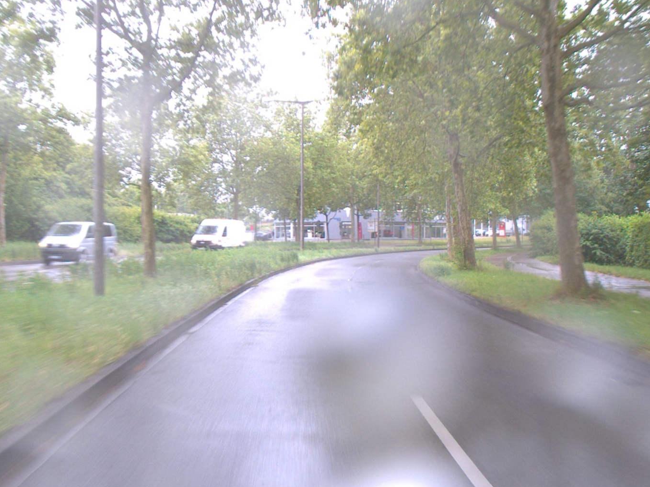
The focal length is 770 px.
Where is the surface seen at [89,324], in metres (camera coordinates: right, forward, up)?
(-2.97, 9.68, -0.98)

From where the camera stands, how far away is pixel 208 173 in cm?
6565

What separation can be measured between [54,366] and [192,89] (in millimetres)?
17018

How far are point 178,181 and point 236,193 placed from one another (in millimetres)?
12803

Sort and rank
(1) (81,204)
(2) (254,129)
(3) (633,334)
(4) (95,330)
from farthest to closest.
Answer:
(2) (254,129) → (1) (81,204) → (3) (633,334) → (4) (95,330)

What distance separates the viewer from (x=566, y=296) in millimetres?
17413

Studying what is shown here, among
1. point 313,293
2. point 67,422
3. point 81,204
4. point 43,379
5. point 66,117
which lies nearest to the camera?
point 67,422

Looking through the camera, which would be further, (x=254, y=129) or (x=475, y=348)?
(x=254, y=129)

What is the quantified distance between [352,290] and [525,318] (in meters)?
7.41

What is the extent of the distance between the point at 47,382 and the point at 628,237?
41.9 meters

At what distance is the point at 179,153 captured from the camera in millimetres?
52670

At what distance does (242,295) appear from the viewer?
19.2 m

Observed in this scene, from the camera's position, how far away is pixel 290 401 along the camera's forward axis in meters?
7.23

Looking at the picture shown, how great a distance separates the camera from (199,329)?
489 inches

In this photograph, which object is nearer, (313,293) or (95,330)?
(95,330)

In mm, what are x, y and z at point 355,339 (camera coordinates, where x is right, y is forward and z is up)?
(448, 11688, -1376)

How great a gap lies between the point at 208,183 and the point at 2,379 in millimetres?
59144

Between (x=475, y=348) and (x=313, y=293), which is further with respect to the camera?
(x=313, y=293)

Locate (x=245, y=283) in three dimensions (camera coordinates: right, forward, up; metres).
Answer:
(-2.25, 21.76, -1.06)

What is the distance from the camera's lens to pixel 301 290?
844 inches

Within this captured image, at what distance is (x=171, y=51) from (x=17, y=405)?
17.8 m

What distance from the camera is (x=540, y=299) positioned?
17595mm

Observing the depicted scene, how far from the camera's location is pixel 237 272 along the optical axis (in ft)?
73.3
